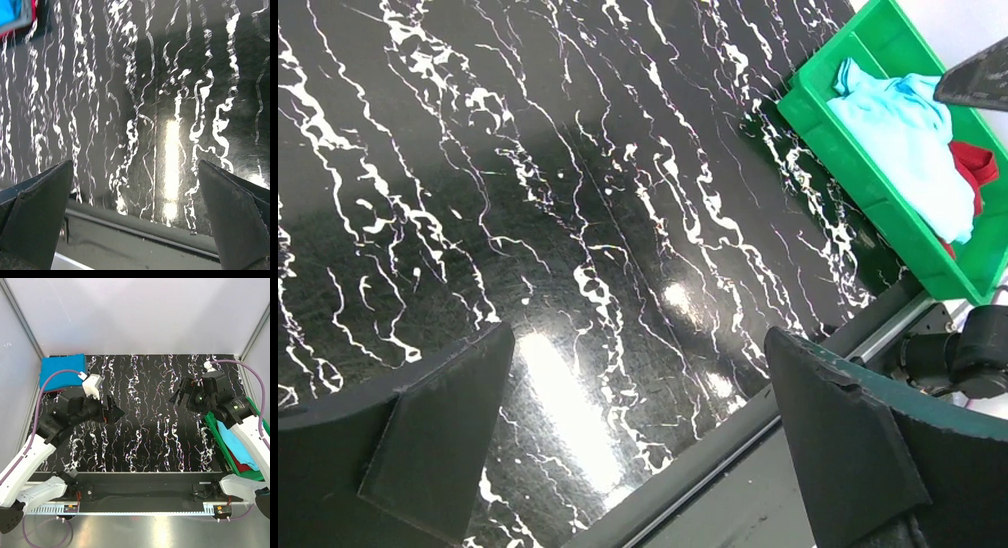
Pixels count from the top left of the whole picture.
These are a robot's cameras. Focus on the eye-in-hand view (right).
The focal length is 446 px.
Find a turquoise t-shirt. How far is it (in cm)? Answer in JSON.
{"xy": [904, 137], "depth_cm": 54.1}
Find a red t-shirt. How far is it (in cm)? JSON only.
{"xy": [976, 166], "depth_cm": 62.9}
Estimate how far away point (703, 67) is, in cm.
52.0
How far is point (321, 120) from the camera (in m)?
0.35
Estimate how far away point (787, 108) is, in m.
0.54
